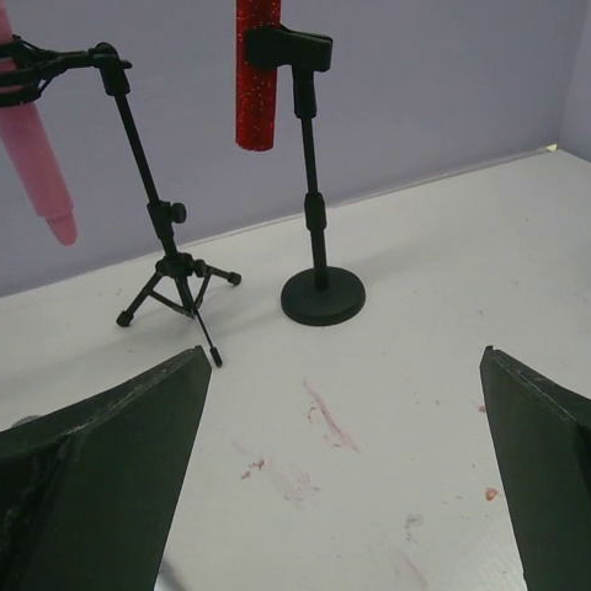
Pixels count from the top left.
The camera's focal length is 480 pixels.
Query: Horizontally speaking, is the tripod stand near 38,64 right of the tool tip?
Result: nope
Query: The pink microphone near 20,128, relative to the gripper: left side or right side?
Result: left
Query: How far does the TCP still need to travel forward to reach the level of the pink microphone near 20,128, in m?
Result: about 0.278 metres
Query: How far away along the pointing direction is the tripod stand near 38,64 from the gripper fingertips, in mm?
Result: about 301 millimetres
